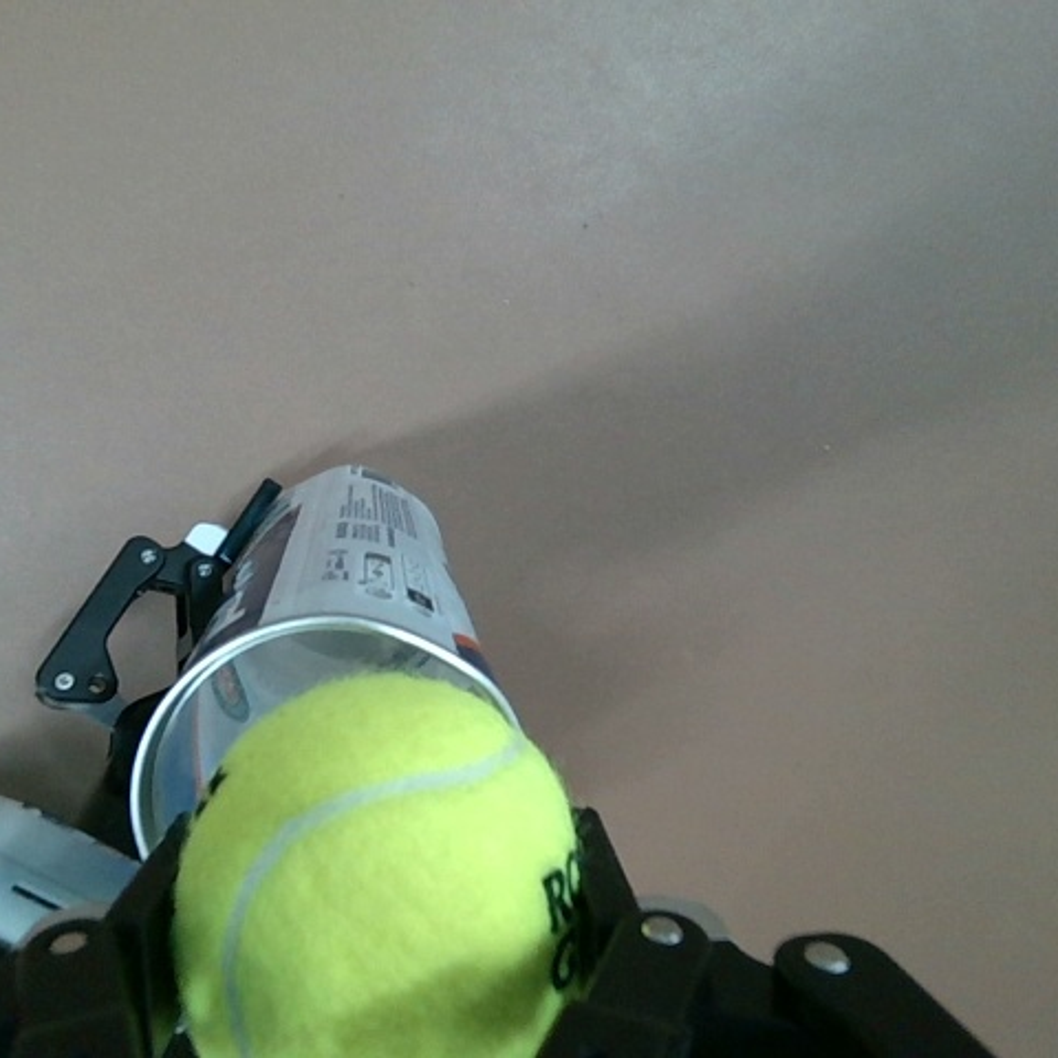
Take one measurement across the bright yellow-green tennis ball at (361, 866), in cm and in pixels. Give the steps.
Physical size ~ 5.8 cm
Opposite edges: (181, 866), (576, 866)
Size in the image = 576 - 181 = 395 px
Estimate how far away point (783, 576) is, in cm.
38.0
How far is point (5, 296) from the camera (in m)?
0.33
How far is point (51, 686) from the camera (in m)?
0.26
